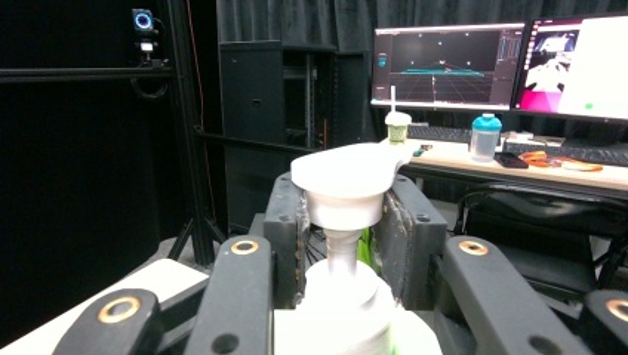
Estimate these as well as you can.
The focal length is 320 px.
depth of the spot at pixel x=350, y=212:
8.6 cm
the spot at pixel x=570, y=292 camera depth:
97.4 cm
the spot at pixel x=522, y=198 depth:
102.0 cm
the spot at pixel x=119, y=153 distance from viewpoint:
139.9 cm
